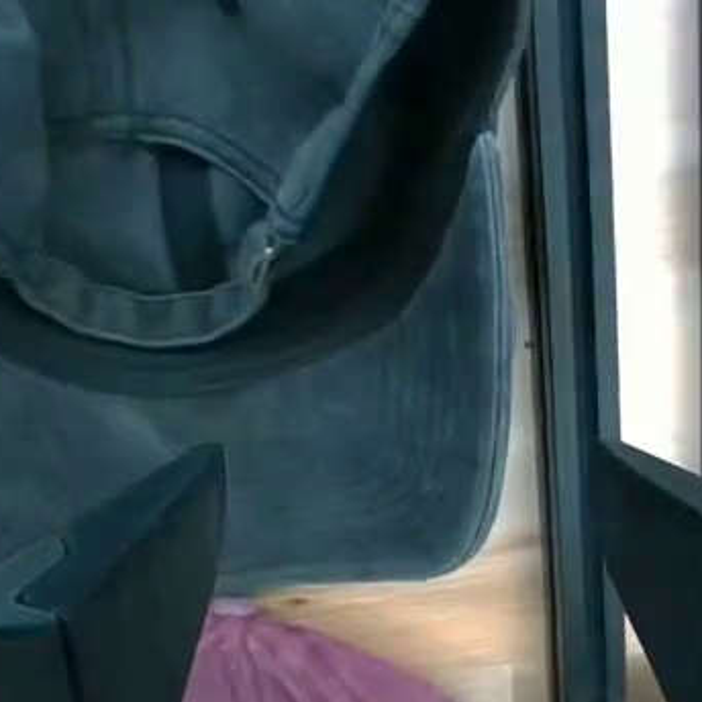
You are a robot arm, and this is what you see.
- Sideways distance, fingertips to the frame rail at pixel [576, 349]?
[a] left 2 in
[b] right 2 in
- b
- please estimate depth for the frame rail at pixel [576, 349]
[a] 8 in
[b] 5 in
- a
